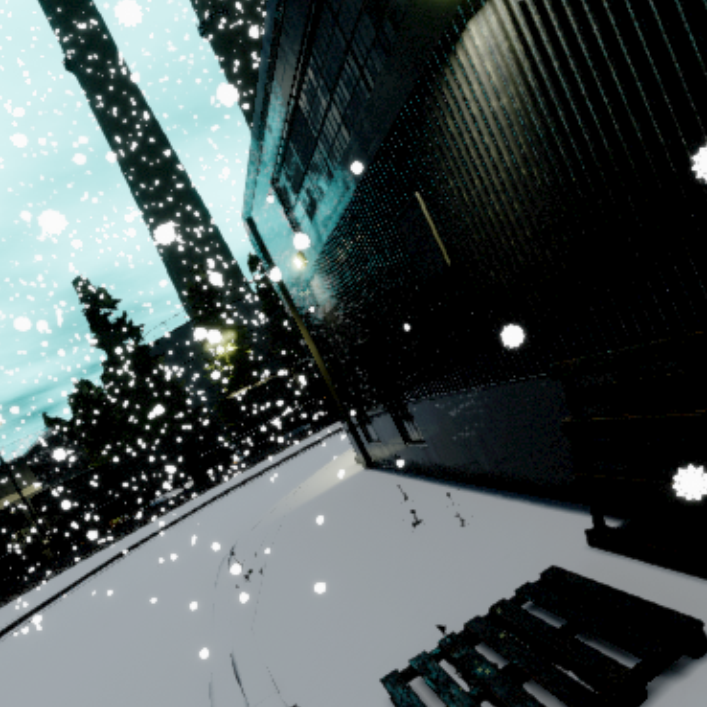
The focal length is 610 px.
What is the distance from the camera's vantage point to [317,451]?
33.0m

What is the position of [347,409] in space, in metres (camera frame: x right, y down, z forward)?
(-0.10, 1.64, 17.26)

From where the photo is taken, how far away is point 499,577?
252 inches

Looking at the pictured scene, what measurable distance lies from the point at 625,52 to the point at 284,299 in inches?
544

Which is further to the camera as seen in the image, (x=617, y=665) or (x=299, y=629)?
(x=299, y=629)

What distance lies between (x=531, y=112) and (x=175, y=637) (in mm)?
10633

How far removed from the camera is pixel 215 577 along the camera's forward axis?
14564mm

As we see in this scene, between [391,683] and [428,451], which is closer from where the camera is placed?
[391,683]

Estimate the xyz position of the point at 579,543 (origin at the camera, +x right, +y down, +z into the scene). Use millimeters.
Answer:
(2453, 2065, 6241)

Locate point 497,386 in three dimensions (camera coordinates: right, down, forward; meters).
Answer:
(1.92, 0.46, 7.94)

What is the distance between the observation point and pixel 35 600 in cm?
2502

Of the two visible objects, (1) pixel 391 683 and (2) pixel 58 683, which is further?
(2) pixel 58 683

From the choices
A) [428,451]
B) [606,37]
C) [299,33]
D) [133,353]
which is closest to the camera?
[606,37]

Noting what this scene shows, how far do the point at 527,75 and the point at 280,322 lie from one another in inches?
2045

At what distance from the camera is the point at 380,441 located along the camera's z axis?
1609 centimetres

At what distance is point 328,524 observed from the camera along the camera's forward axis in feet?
42.9

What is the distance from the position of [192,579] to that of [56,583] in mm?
15548

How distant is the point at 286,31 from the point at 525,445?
6.94 metres

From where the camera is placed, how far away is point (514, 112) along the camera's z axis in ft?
18.2

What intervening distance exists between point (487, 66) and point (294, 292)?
11.6 meters

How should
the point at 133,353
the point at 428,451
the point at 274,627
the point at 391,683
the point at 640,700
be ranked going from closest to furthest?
the point at 640,700 → the point at 391,683 → the point at 274,627 → the point at 428,451 → the point at 133,353

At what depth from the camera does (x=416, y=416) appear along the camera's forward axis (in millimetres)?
11833

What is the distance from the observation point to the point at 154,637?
12.0 meters
